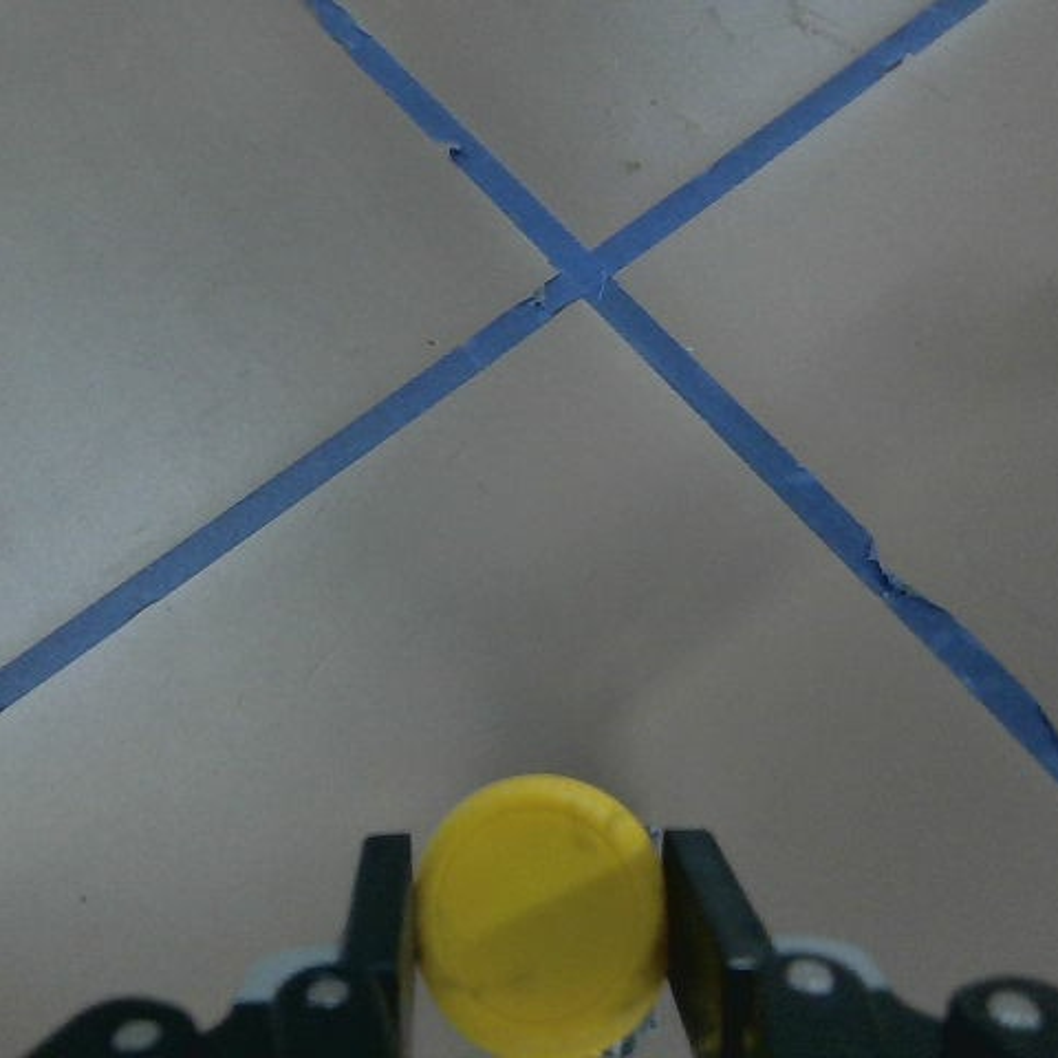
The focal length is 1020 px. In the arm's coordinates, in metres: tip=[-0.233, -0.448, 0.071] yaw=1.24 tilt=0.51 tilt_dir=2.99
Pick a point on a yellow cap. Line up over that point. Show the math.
Yellow cap: at (541, 913)
Going straight down, the gripper lands at: (538, 905)
Offset right in the picture ≈ 0.001 m
Offset up in the picture ≈ -0.002 m
Picture right, in the arm's axes = (cos(yaw), sin(yaw)) = (cos(1.24), sin(1.24)) = (0.325, 0.946)
Picture up, in the arm's axes = (-sin(yaw), cos(yaw)) = (-0.946, 0.325)
Move = offset right * picture right + offset up * picture up = 0.001 * (0.325, 0.946) + (-0.002) * (-0.946, 0.325) = (0.002, 0.000) m
New position = tip + move = (-0.233, -0.448) + (0.002, 0.000) = (-0.231, -0.448) m
Distance to move = sqrt(0.002^2 + 0.000^2) = 0.002 m
Lined up before the move (within 0.02 m)? 0.002 < 0.02, so yes
